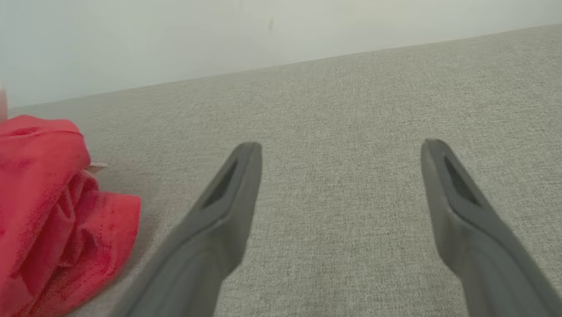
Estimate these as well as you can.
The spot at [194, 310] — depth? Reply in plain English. As far as I can tell, the spot at [194, 310] is 74 mm from the camera.
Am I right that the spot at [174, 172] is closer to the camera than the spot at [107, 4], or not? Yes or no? Yes.
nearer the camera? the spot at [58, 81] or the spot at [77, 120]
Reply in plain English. Between the spot at [77, 120] and the spot at [58, 81], the nearer to the camera turns out to be the spot at [77, 120].
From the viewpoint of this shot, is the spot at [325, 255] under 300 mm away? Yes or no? Yes.
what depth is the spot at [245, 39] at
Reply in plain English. Relative to the camera, the spot at [245, 39] sits at a depth of 580 mm.
